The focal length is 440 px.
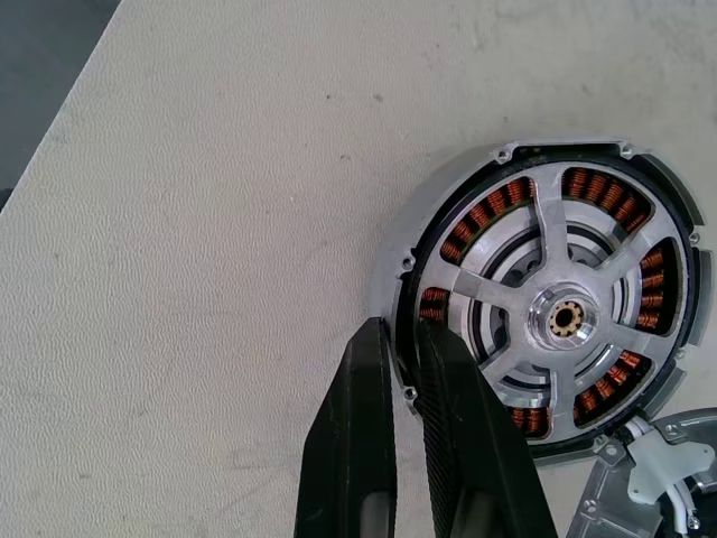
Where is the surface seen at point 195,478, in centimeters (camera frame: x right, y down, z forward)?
(-5.0, 6.7, 14.0)

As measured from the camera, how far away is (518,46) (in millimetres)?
159

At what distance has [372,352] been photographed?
0.273ft

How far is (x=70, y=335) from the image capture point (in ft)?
0.42

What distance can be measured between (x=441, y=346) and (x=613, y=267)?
0.179ft

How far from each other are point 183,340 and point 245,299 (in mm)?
22

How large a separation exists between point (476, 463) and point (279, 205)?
98 millimetres

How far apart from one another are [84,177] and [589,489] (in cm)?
16.6

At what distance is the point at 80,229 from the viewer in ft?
0.41

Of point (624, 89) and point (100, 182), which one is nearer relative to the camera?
point (100, 182)

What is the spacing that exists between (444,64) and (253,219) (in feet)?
0.28

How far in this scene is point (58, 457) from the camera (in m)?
0.13

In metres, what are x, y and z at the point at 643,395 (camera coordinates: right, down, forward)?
(0.080, 0.035, 0.119)

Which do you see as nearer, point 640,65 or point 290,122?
point 290,122

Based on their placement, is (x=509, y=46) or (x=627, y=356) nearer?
(x=627, y=356)

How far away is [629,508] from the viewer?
11.6 cm

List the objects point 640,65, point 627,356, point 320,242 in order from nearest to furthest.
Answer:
point 627,356, point 320,242, point 640,65

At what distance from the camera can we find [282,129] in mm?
137

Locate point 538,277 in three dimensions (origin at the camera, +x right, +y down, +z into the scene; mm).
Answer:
(43, 2, 102)

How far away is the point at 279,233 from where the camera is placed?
0.14 meters

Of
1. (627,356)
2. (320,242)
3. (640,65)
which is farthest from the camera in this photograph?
(640,65)

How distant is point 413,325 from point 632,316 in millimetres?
62

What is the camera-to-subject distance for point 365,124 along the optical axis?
0.14m
